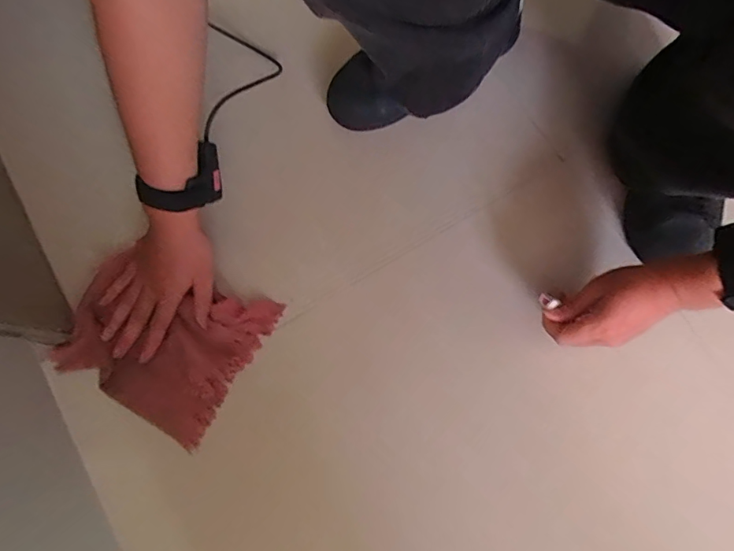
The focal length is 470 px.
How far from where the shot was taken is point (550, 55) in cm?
64.7

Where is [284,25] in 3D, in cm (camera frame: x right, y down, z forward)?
(-11.7, -35.5, 66.8)

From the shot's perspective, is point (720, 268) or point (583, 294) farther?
point (583, 294)

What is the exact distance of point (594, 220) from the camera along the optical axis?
0.604 m

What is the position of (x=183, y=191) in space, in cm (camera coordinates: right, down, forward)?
(-19.0, -8.7, 48.7)

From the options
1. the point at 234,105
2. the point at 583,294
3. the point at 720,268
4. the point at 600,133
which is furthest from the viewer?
the point at 600,133

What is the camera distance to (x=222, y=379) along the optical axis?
537 mm

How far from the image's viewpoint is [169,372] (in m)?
0.549

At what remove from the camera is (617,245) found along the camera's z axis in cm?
58.6

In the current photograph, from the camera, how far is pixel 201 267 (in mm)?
538

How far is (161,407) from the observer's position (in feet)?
1.762

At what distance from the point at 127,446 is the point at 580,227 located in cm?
62.8

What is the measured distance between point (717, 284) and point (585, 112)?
1.015ft

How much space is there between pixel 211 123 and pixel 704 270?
52.8cm

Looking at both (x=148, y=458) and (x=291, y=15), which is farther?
(x=291, y=15)

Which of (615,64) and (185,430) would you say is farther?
(615,64)

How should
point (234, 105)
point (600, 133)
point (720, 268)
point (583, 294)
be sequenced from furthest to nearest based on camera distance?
point (600, 133), point (234, 105), point (583, 294), point (720, 268)

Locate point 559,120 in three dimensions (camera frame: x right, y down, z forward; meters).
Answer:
(0.261, -0.209, 0.636)

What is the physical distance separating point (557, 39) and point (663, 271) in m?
0.377

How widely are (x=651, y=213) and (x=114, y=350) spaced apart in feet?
2.128

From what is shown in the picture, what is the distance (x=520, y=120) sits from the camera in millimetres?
636

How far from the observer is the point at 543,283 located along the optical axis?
60.0cm

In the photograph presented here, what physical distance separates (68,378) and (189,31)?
0.413 m
